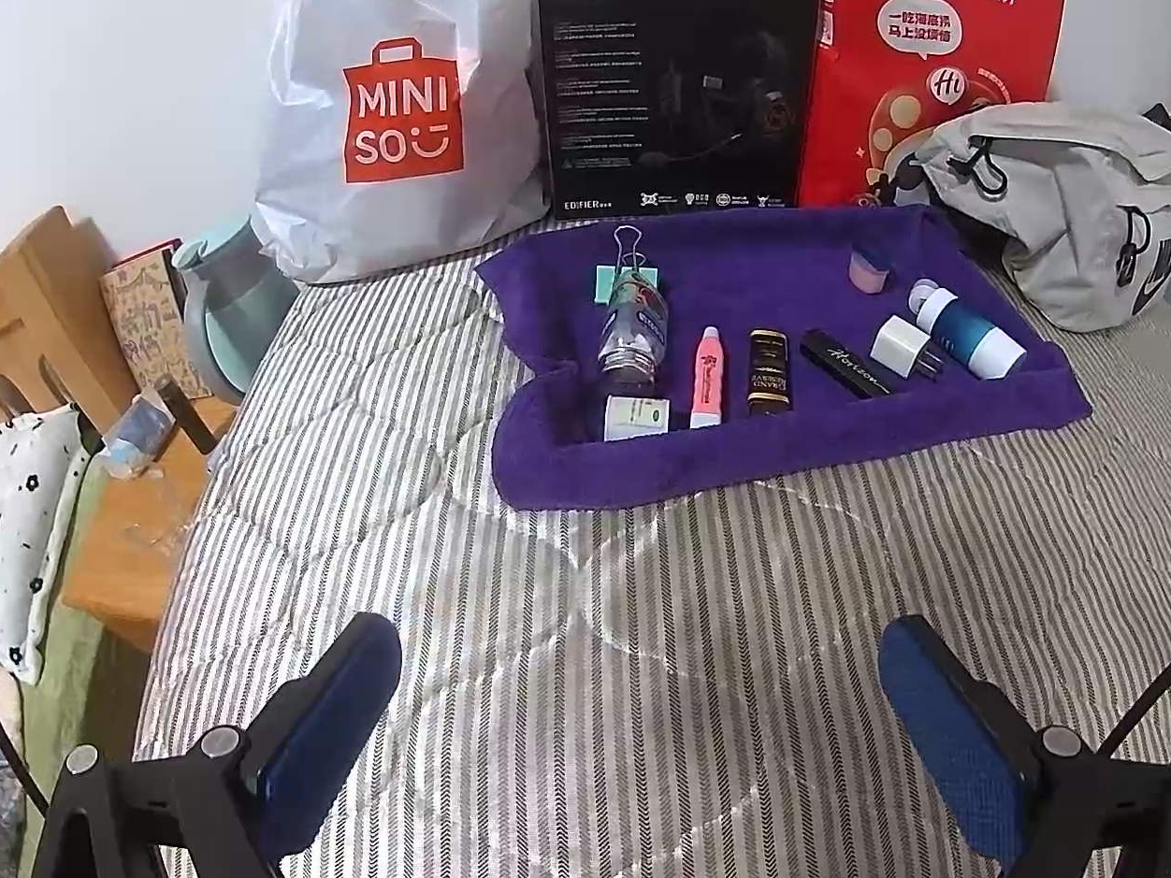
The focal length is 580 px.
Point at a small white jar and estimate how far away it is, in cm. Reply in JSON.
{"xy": [638, 419], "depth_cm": 27.8}
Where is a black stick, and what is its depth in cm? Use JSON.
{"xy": [848, 365], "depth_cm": 32.4}
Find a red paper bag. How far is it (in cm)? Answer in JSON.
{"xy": [931, 50], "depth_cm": 31.8}
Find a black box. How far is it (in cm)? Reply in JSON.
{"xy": [678, 87], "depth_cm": 37.3}
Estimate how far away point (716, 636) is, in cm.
24.0
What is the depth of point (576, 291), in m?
0.379
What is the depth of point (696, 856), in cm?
17.9
